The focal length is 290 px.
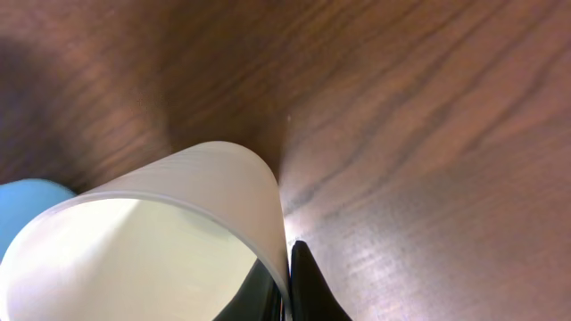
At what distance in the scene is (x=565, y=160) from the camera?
146 millimetres

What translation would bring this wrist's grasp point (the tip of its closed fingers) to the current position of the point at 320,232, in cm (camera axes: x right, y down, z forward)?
(2.2, 0.6, 6.9)

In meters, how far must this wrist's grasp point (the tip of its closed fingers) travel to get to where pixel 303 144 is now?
0.069

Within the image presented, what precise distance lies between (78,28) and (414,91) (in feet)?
0.529

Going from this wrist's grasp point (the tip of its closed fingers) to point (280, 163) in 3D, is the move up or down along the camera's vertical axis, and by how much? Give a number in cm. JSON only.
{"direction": "up", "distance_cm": 3.3}

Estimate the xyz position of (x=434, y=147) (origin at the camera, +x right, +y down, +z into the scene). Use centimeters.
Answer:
(7.7, -0.6, 14.6)

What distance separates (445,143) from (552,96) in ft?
0.171

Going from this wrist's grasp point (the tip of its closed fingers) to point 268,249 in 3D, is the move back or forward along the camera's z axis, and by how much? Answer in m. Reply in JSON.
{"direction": "back", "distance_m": 0.019}

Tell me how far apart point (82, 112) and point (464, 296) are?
23.9 cm

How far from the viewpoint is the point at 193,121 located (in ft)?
0.478

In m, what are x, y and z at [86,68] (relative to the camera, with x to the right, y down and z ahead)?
(-0.095, -0.044, 0.139)

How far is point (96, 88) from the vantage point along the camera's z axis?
142 millimetres

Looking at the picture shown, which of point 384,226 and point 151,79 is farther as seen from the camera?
point 384,226

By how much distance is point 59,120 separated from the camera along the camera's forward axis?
14.8cm

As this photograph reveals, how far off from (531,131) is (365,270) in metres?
0.113

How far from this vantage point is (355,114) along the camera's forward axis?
142mm

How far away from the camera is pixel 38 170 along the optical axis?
0.514ft

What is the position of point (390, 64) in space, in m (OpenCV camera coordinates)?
(0.050, -0.044, 0.135)

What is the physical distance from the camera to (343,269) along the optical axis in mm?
171

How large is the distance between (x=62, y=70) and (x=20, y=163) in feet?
0.196

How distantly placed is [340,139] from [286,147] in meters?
0.027

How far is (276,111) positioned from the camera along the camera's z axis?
0.469 ft

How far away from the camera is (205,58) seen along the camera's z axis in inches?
5.36
